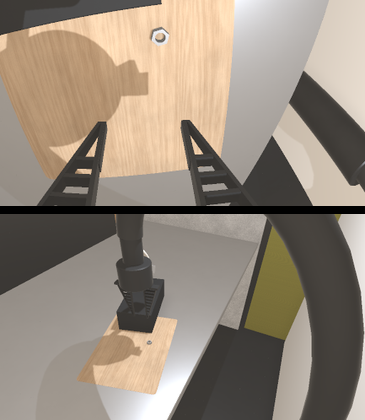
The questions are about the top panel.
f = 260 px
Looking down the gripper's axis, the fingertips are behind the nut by 10 cm.
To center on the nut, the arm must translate right.
